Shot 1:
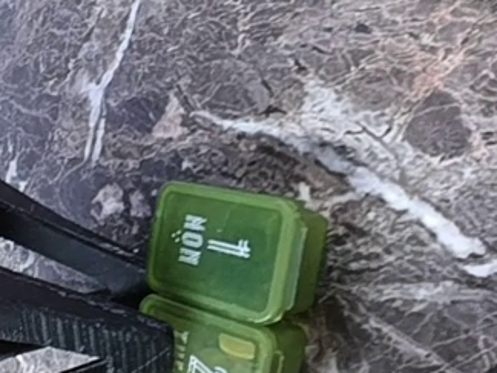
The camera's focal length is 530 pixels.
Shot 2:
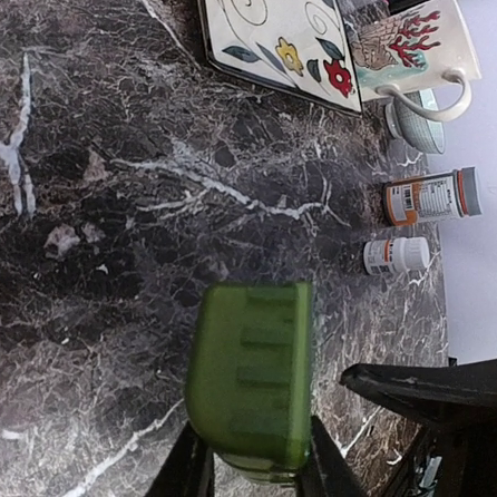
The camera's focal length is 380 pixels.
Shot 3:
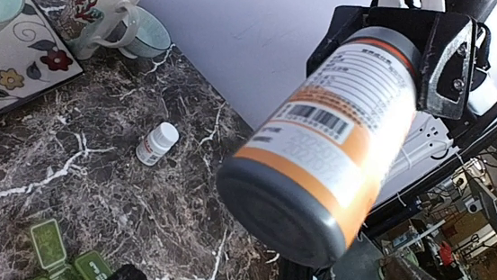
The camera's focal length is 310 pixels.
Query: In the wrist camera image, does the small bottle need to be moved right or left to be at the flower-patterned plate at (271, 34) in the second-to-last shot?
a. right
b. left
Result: b
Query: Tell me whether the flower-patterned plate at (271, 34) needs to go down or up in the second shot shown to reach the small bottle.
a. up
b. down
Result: b
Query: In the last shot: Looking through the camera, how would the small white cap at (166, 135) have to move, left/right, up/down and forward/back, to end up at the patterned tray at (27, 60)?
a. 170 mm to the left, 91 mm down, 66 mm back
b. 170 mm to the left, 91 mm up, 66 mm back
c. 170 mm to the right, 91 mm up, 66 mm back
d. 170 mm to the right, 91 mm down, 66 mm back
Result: b
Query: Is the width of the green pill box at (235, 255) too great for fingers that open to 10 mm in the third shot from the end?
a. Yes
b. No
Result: a
